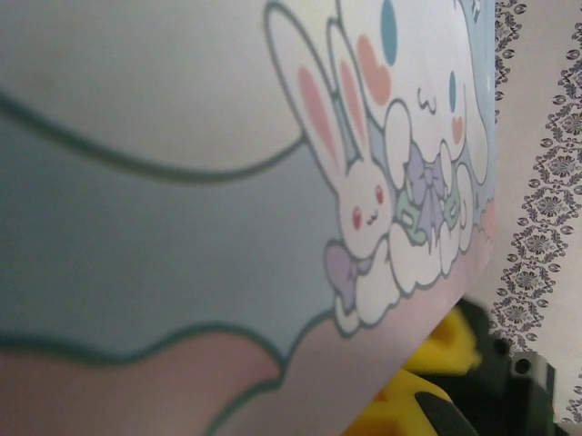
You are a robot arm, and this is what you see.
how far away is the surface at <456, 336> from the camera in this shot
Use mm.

Maybe 113 mm.

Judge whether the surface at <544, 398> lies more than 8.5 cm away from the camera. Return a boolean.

True

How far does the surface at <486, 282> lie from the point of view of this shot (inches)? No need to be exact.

Estimated at 23 in.

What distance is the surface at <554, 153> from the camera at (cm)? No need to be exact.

Roughly 51 cm.

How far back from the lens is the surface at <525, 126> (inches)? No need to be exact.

It's roughly 21 in from the lens.

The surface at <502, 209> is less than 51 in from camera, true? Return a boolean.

True

